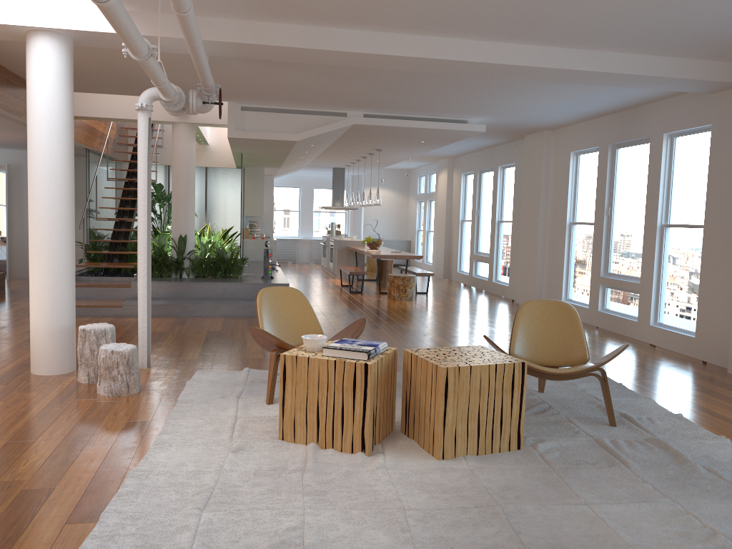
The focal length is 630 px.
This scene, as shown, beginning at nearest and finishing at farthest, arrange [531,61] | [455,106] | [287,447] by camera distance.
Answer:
1. [287,447]
2. [531,61]
3. [455,106]

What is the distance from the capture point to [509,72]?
5.60 metres

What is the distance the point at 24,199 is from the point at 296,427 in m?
10.2

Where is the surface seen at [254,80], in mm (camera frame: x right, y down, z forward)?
(-1173, -2034, 6644)

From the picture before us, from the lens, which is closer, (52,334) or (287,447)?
(287,447)

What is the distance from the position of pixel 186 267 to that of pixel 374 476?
644cm

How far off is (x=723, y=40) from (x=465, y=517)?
4401mm

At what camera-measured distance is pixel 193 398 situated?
4418mm

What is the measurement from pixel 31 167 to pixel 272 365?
7.99ft

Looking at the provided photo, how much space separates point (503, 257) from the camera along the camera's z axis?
11.5 meters

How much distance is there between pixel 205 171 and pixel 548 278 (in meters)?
7.48

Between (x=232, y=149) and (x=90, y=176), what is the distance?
2647 millimetres

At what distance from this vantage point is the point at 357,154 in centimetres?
1223

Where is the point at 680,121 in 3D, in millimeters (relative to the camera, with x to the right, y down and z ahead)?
(3319, -1609, 6683)

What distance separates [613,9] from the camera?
14.4 ft

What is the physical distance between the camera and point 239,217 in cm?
1348

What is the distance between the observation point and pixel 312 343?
144 inches

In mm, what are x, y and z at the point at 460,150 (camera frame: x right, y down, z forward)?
(1875, -2455, 12547)

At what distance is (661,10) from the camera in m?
4.38

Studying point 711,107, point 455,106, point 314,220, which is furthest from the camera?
point 314,220

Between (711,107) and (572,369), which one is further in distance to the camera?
(711,107)

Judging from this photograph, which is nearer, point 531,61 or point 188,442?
point 188,442

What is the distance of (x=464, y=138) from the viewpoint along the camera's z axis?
30.6 ft
